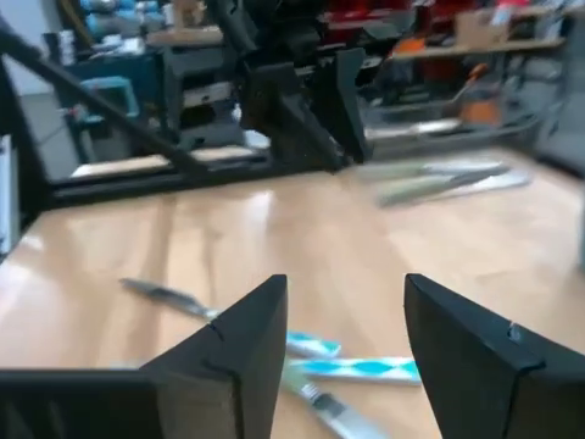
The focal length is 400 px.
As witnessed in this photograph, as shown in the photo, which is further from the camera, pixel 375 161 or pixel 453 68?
pixel 453 68

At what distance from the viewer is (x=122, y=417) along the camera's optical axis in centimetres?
3.6

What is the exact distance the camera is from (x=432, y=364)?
0.283 feet

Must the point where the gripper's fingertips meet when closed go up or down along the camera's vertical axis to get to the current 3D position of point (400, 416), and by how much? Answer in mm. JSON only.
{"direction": "down", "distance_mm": 104}

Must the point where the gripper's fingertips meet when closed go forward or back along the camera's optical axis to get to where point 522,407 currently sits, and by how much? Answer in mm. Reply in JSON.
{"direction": "back", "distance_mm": 53}

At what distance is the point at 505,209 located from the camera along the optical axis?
1.532 ft

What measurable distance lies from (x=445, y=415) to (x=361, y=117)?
23.3cm

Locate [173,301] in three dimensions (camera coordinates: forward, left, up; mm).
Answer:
(357, 106, -74)

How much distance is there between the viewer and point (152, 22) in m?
2.45

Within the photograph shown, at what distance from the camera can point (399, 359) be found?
280 mm

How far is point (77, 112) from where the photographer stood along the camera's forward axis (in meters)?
2.39

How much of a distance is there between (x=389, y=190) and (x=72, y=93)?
429mm

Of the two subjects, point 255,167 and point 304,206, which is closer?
point 304,206

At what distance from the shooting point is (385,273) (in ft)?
1.22

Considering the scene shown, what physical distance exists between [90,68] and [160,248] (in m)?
2.28

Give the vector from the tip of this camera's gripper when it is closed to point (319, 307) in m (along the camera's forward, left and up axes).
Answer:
(0.229, -0.009, -0.057)

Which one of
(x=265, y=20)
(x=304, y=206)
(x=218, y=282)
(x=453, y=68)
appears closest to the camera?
(x=265, y=20)

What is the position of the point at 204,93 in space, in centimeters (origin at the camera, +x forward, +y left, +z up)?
(26.0, 5.8, 8.3)

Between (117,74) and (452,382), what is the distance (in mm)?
2645

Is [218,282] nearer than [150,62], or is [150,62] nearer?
[218,282]

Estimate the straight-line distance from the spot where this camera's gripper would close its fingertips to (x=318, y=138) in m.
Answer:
0.17

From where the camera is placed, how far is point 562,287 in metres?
0.34

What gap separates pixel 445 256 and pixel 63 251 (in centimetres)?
41.7

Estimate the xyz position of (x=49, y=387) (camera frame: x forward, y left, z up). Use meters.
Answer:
(0.035, 0.021, -0.015)

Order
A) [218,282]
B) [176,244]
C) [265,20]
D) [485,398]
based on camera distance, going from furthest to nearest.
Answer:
[176,244] → [218,282] → [265,20] → [485,398]

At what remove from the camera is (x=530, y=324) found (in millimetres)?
300

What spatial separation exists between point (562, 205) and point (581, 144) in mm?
3235
